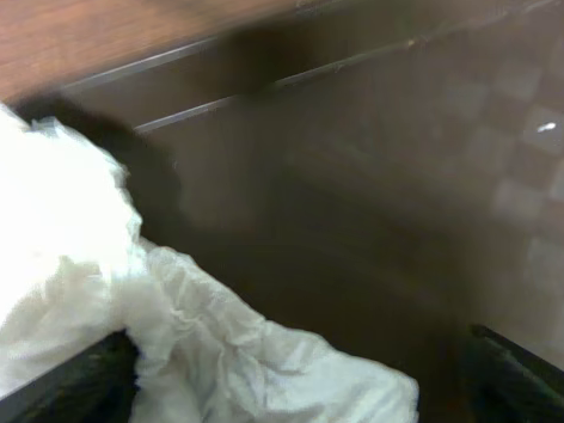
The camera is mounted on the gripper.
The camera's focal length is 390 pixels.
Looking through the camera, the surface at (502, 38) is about 12 centimetres away.
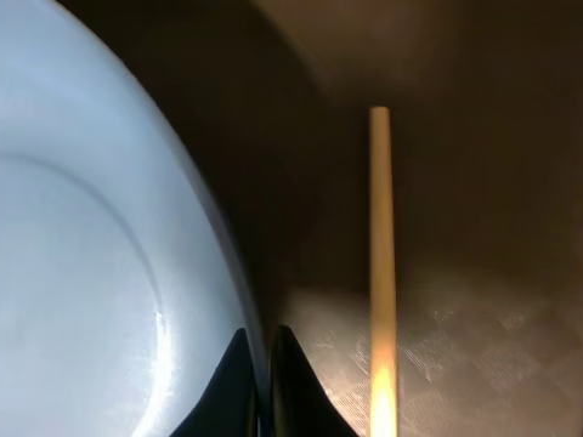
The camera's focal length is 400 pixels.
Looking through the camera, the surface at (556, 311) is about 11 centimetres away.
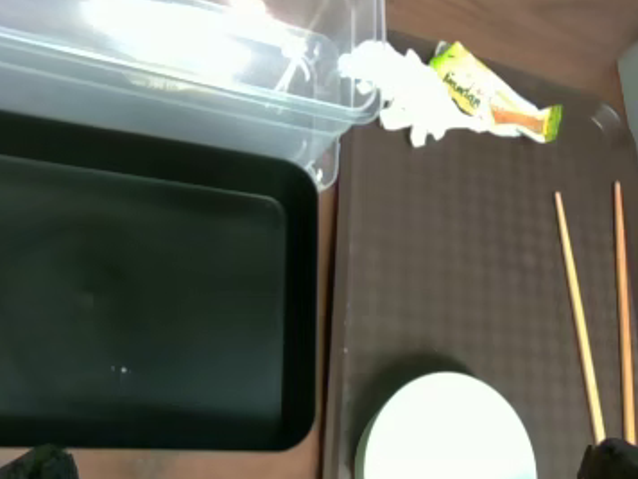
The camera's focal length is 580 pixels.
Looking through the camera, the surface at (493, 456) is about 38 centimetres away.
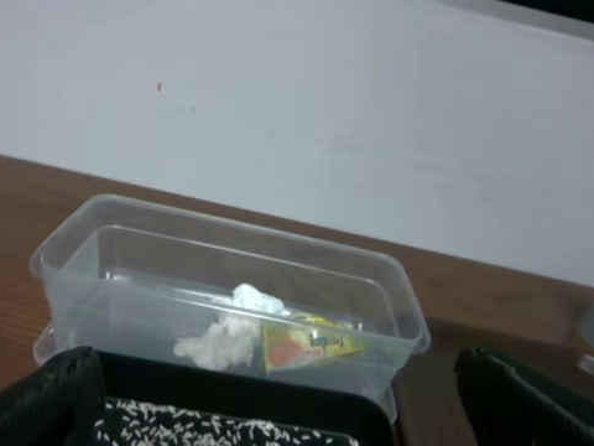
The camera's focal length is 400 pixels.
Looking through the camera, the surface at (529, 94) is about 58 centimetres away.
